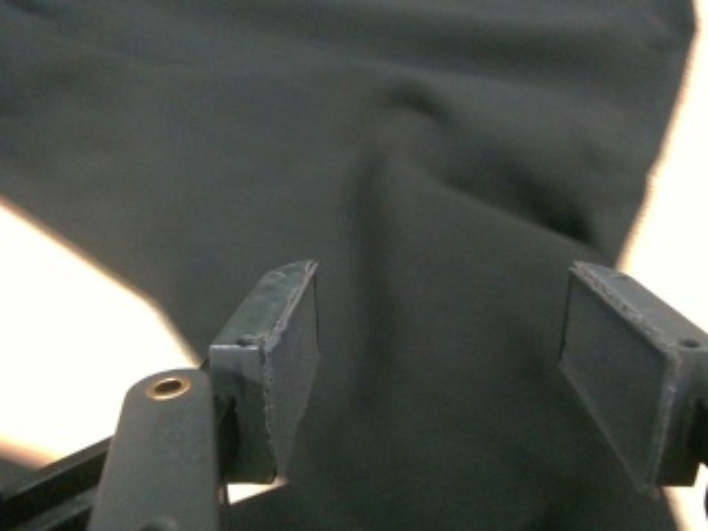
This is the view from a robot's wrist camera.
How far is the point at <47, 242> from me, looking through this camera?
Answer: 199 millimetres.
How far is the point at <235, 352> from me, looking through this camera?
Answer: 70 millimetres.
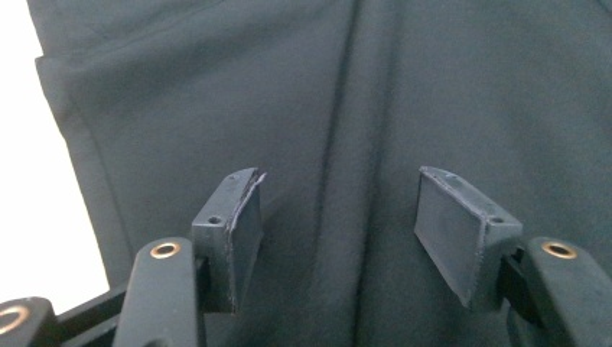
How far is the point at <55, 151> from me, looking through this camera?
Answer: 145 millimetres.
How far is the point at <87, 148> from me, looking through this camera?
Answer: 144 millimetres.
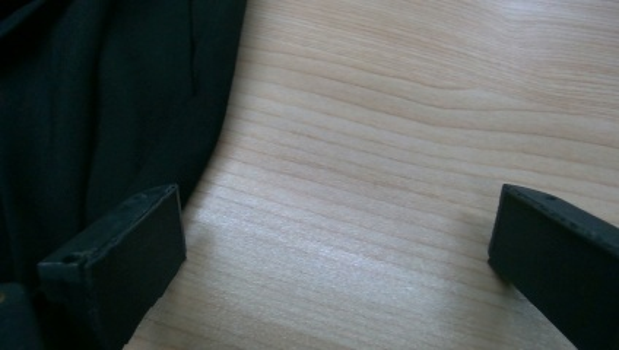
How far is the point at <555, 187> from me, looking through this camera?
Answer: 113 millimetres.
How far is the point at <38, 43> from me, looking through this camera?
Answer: 130 millimetres.
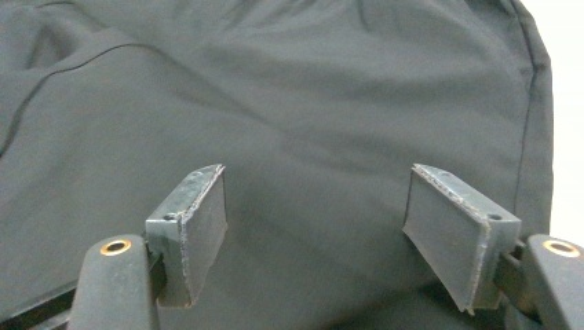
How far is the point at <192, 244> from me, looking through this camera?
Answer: 78 millimetres.
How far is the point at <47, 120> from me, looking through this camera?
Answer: 206 millimetres.
